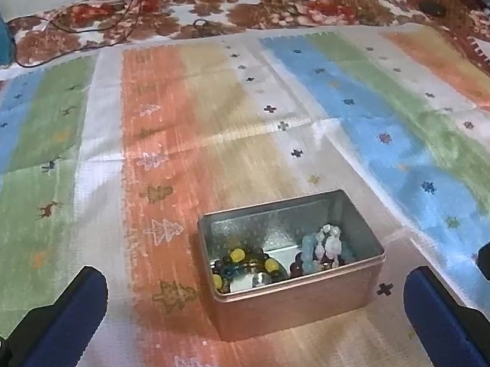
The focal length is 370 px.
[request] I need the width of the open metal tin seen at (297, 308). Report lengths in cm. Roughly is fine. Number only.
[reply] 16
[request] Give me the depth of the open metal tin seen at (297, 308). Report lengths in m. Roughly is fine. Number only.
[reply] 0.28
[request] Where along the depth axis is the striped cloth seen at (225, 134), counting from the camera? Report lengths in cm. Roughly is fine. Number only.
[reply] 52
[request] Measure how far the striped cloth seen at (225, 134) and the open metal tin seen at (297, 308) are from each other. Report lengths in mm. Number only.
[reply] 302
